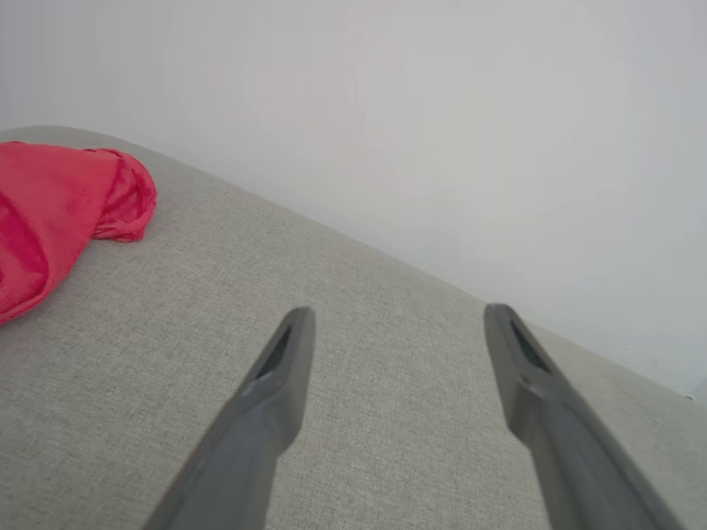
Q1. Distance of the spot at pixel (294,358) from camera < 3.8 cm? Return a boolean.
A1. false

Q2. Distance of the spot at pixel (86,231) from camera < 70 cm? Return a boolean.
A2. true

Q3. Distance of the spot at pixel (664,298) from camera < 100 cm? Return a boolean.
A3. true

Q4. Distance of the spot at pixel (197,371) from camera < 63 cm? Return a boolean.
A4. true

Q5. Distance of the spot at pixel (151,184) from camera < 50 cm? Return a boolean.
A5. true

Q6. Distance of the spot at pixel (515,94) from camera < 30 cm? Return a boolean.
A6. false

